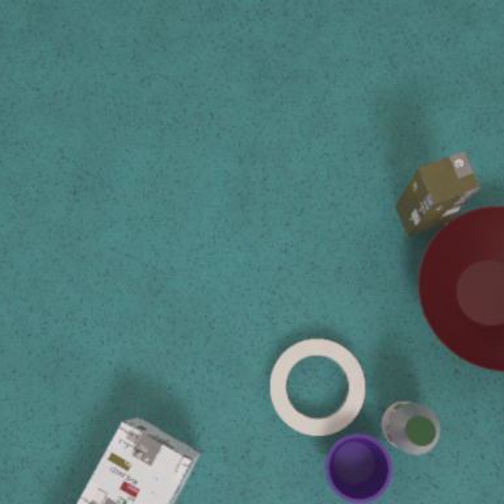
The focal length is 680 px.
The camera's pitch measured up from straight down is 11°.
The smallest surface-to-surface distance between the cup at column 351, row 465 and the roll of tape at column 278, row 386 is 1.0 centimeters.
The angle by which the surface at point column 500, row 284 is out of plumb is 90°.
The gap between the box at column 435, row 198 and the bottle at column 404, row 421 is 20.5 centimeters.
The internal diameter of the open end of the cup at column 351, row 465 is 6.6 centimeters.
